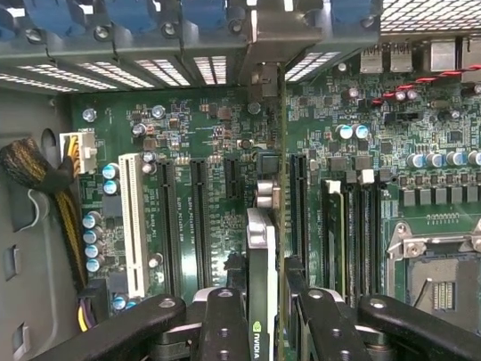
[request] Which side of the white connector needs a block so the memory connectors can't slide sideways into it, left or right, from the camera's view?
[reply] Right
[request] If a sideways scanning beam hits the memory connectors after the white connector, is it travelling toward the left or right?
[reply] Right
